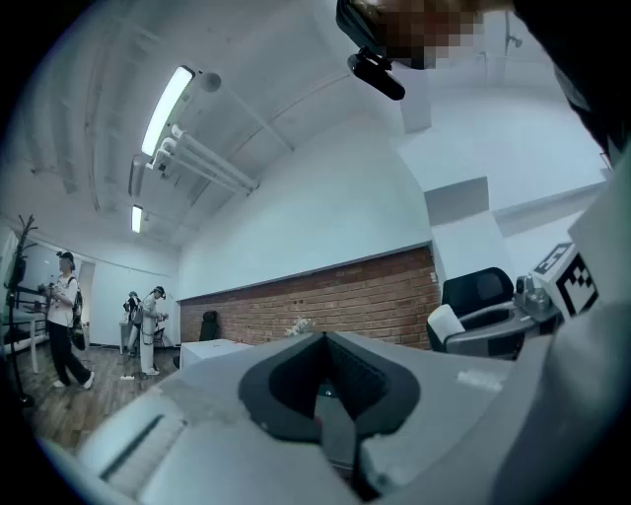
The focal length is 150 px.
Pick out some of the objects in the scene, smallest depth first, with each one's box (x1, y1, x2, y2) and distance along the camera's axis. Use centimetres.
1. white flower: [285, 318, 313, 336]; 97.4 cm
2. white table: [180, 339, 249, 369]; 103.3 cm
3. black chair: [173, 311, 220, 369]; 177.9 cm

